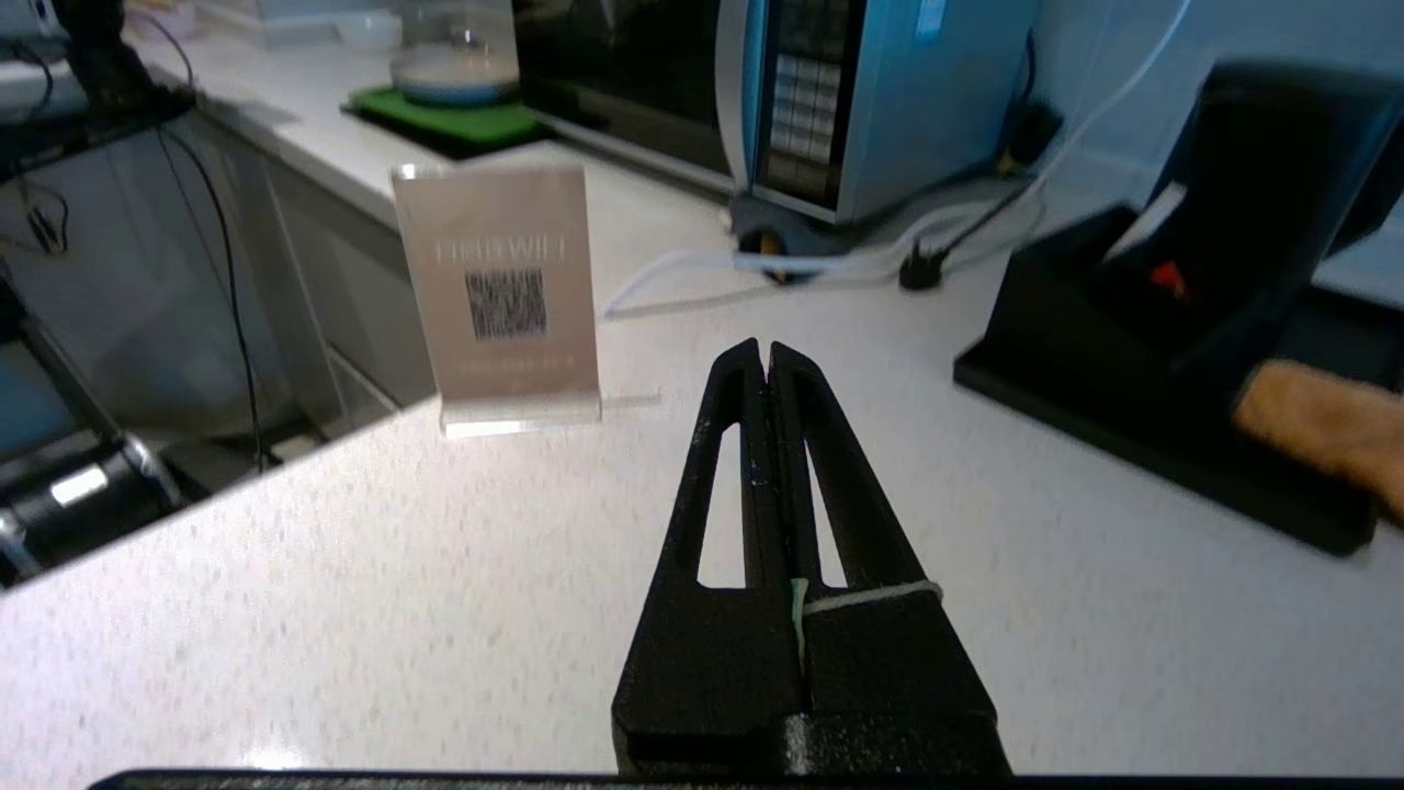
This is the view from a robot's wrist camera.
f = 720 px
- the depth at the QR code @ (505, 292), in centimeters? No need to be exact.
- 41 cm
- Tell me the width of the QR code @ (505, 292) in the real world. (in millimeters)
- 42 mm
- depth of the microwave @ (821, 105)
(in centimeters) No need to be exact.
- 59 cm
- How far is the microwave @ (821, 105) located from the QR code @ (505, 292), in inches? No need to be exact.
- 13 in
